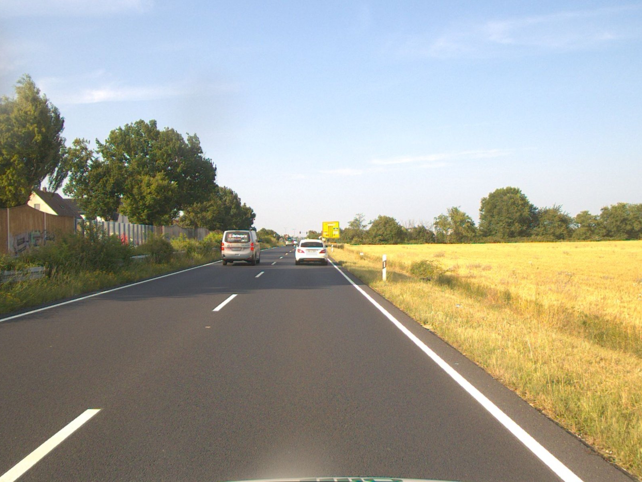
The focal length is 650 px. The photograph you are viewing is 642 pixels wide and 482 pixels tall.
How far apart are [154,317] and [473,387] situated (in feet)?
25.5

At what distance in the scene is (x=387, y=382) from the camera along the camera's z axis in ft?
23.1

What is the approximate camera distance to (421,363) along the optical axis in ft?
26.8

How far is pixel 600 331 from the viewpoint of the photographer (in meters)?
14.6

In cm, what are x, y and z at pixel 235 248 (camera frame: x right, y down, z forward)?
(-450, 35, 3422)

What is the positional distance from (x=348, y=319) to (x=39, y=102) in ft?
161

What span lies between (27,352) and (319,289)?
39.2ft

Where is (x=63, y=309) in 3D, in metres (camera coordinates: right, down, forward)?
(-5.54, 1.41, 13.89)

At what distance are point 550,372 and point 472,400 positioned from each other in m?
1.29

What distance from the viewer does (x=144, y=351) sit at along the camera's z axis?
8.95 m

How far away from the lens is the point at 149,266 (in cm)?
2575

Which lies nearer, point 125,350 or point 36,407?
point 36,407

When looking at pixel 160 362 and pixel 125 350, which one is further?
pixel 125 350

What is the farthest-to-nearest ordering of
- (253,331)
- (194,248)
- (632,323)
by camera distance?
(194,248) → (632,323) → (253,331)

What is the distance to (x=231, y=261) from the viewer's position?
34466mm

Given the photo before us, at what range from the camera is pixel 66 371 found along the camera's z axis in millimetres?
7483

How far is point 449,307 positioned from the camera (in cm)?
1468

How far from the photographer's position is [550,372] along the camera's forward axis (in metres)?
7.34

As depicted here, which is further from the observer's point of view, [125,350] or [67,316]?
[67,316]

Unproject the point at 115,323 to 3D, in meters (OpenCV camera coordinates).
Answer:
(-3.80, 1.44, 11.96)

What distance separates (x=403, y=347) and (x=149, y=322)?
5.15 m

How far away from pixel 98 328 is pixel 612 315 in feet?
38.0

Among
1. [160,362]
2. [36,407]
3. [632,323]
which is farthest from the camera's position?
[632,323]
